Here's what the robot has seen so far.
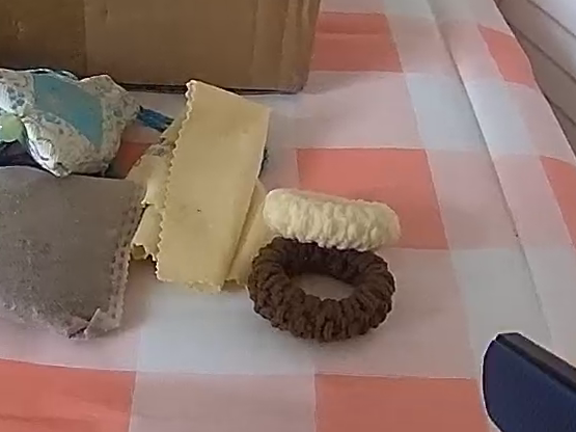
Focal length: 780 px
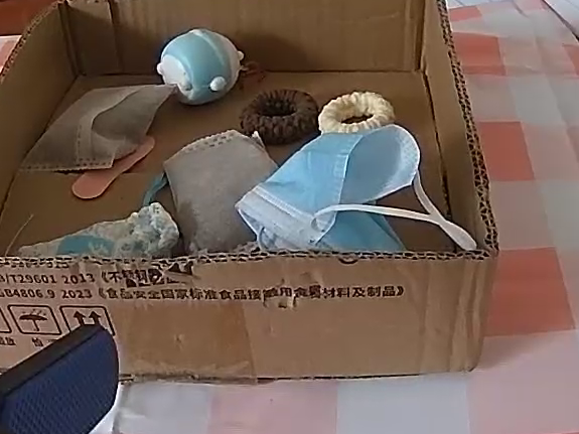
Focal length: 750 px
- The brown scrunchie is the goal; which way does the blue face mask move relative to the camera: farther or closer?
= farther
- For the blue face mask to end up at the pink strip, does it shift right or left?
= left
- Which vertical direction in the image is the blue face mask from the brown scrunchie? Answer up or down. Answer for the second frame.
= down
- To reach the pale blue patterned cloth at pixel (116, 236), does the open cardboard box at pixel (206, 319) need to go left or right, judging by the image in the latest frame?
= left
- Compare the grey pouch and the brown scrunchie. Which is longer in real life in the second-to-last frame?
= grey pouch
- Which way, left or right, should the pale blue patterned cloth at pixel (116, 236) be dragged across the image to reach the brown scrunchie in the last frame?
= right
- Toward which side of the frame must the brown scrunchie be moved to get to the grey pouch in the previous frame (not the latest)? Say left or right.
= left
